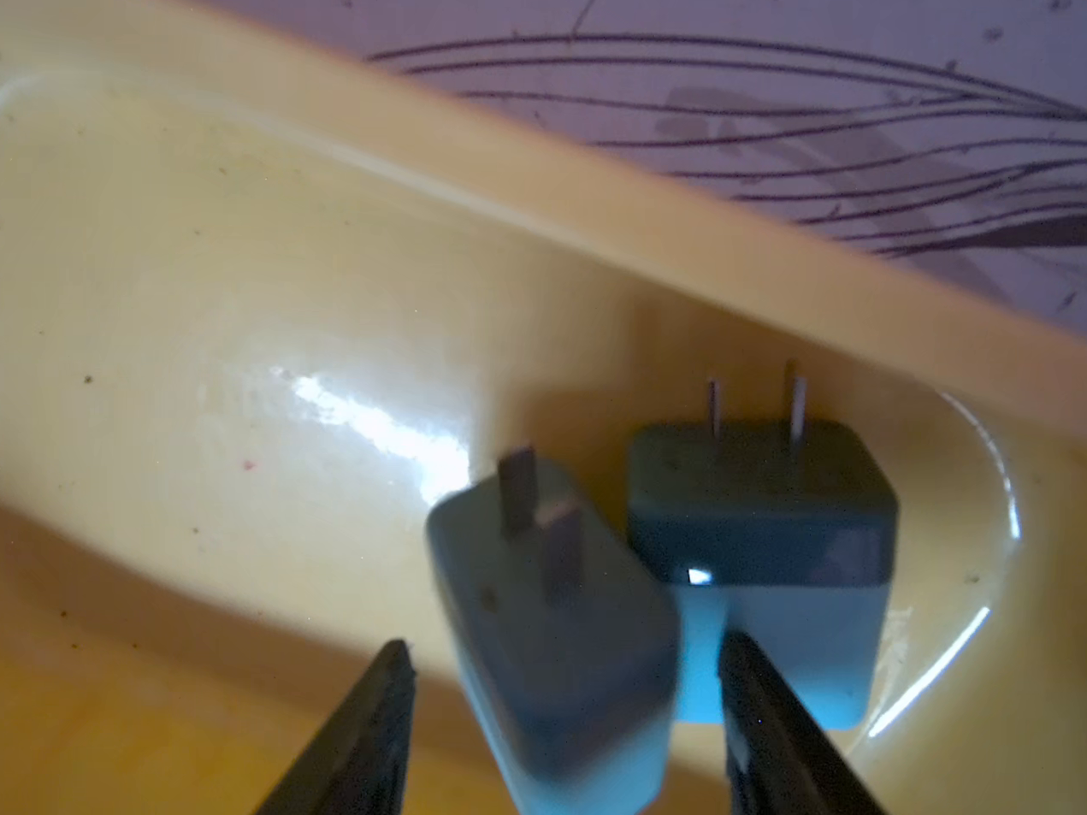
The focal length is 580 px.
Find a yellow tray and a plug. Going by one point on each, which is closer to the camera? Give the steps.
Yellow tray: at (176, 294), depth ~ 11.3 cm
Plug: at (764, 504), depth ~ 8.9 cm
Compare the depths: 8.9 < 11.3
Closer to the camera: plug
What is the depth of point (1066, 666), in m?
0.105
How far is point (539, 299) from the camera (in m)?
0.106
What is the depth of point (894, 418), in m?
0.107
